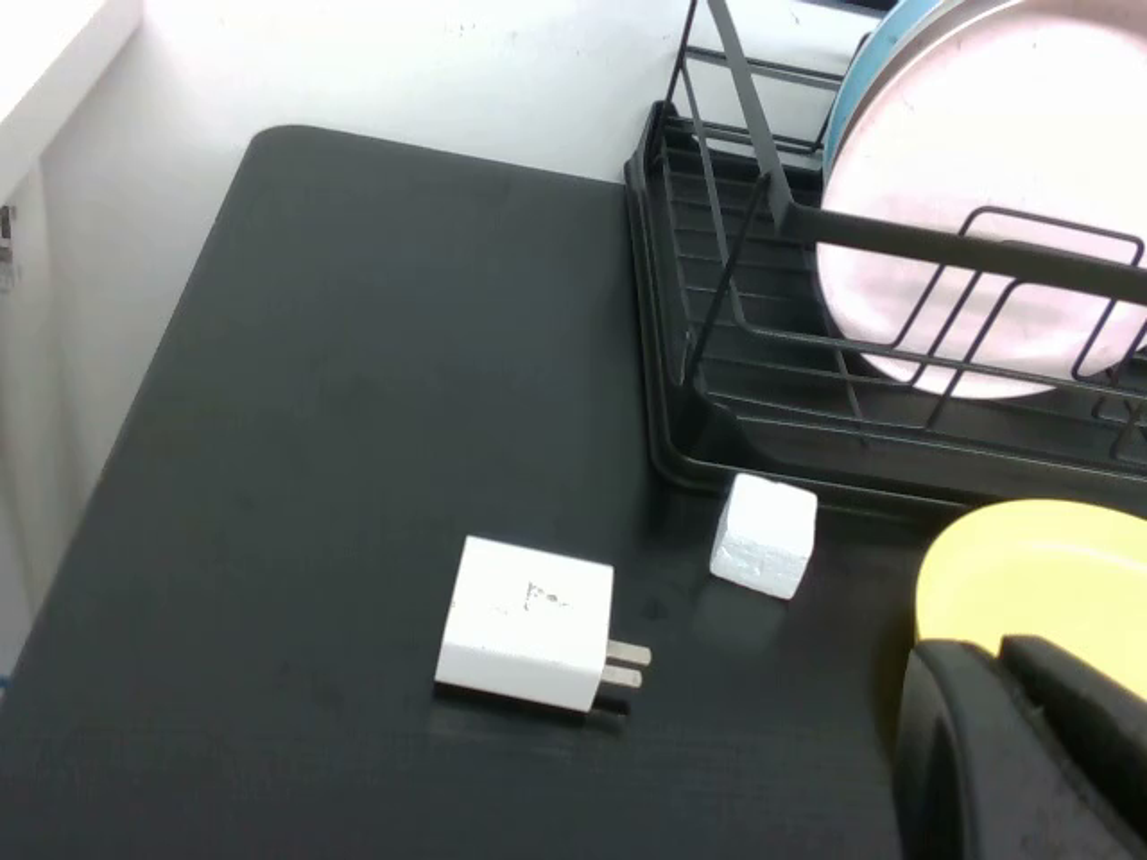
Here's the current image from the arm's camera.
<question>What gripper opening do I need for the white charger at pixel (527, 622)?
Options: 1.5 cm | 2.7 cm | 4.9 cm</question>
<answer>4.9 cm</answer>
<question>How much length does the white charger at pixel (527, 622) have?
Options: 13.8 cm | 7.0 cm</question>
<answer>7.0 cm</answer>
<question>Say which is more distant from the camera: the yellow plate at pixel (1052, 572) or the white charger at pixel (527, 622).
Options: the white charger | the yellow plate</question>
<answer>the yellow plate</answer>
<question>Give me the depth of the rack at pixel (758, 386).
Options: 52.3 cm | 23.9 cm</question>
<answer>52.3 cm</answer>
